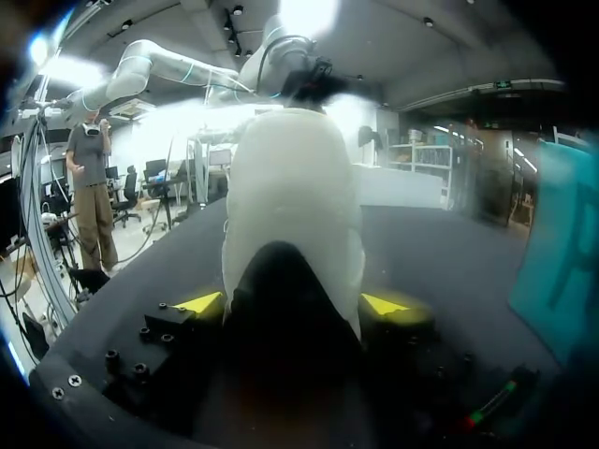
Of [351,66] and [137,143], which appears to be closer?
[351,66]

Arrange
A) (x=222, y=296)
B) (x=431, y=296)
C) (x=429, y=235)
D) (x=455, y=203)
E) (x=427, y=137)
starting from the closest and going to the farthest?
(x=222, y=296) < (x=431, y=296) < (x=429, y=235) < (x=455, y=203) < (x=427, y=137)

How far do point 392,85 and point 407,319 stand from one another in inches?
216.67

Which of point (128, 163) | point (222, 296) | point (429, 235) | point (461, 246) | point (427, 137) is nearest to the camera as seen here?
point (222, 296)

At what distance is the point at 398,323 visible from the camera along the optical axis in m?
0.06

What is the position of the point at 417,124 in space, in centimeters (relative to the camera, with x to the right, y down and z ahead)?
(327.0, -267.9, 390.3)

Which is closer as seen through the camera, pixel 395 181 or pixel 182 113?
pixel 395 181

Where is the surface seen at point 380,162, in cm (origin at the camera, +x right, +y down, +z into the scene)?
(229.8, -170.6, 464.8)

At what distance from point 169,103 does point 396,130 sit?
19.076 ft

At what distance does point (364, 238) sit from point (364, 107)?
533.3 centimetres

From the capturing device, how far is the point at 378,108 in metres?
4.19

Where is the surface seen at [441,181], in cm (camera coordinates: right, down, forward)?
(45.4, -13.8, 46.9)

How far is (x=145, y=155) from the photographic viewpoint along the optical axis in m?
3.74

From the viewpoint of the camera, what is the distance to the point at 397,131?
4.28m

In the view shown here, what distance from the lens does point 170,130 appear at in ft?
12.11

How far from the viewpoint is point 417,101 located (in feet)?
10.21

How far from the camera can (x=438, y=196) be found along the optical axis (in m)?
0.48

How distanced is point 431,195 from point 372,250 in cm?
42.3

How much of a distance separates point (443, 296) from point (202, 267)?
234 mm

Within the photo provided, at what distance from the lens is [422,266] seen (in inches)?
7.20

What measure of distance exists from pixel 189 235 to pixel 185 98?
4953 millimetres

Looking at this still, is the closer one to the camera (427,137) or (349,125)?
(427,137)

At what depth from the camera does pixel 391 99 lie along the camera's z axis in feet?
12.47
